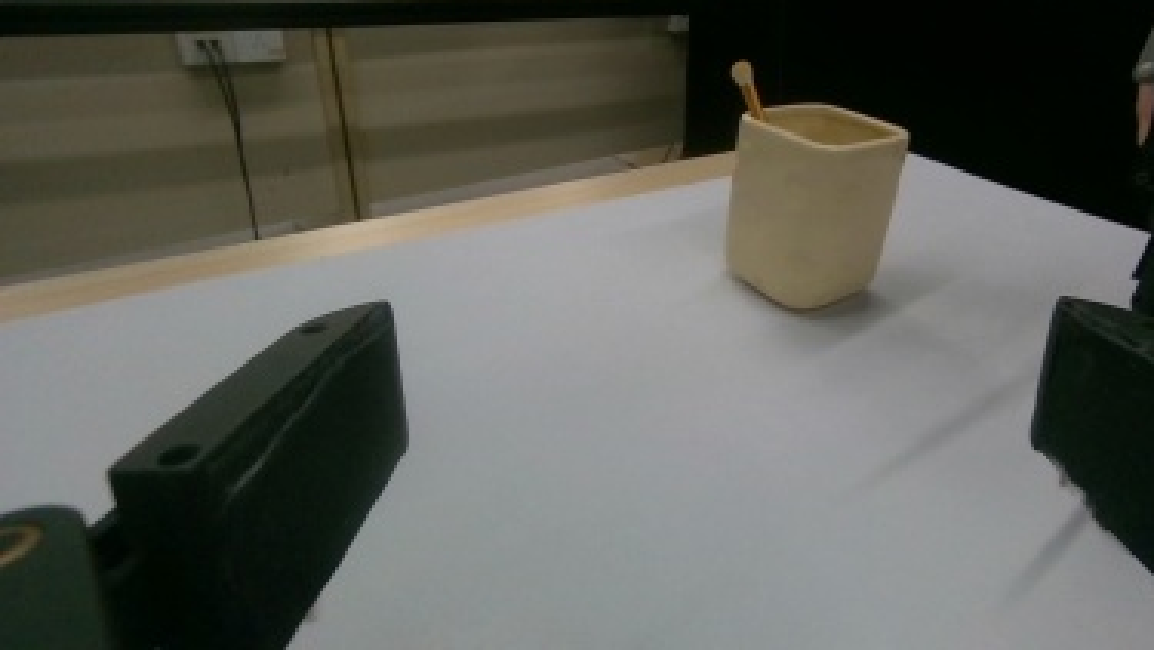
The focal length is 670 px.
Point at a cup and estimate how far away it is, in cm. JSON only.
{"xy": [823, 155], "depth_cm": 36.9}
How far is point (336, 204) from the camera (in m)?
1.489
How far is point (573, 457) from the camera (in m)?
0.299
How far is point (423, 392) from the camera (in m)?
0.332
